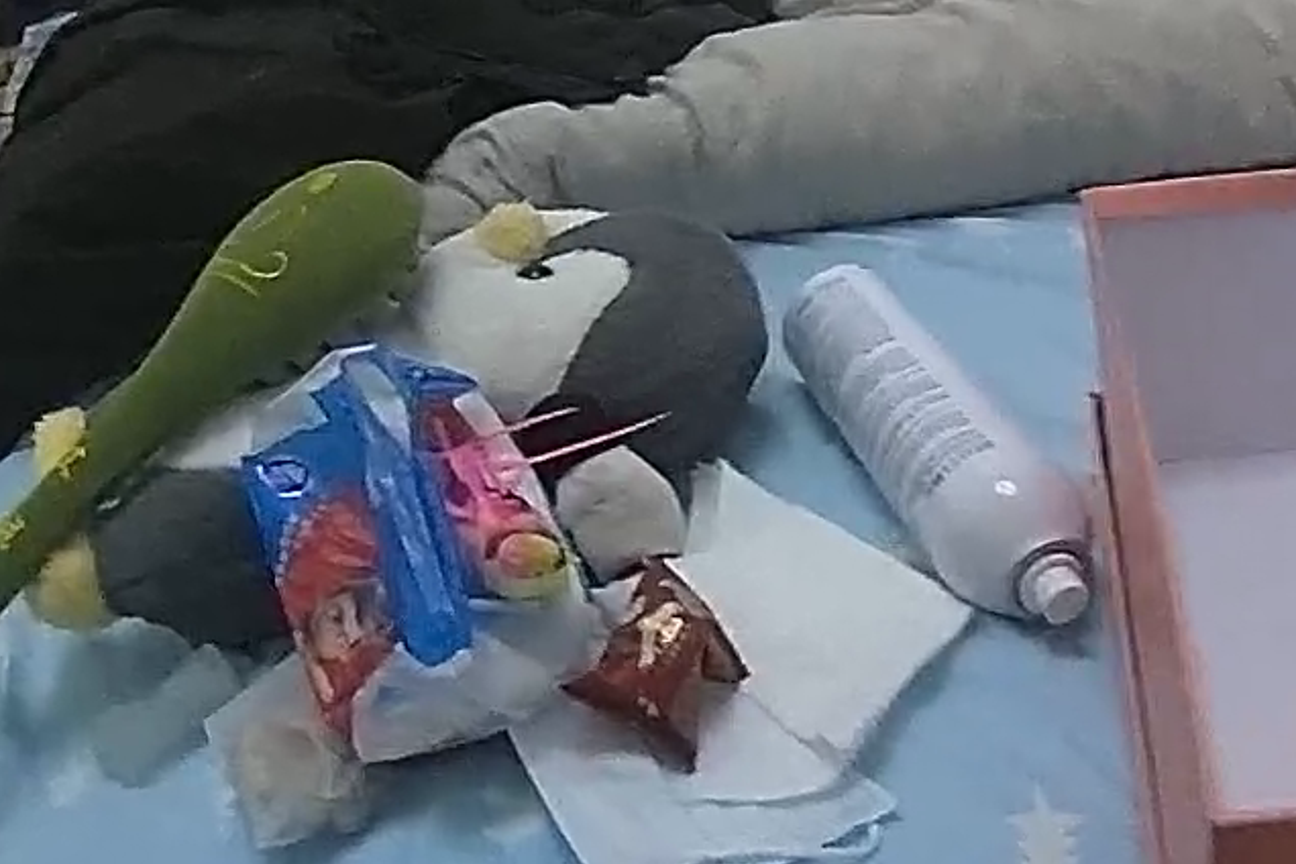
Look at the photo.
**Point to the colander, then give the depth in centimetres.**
I can't find the colander in this picture.

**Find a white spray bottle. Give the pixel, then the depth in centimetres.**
(x=930, y=441), 53 centimeters

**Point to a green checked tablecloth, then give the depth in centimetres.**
I don't see the green checked tablecloth anywhere in the frame.

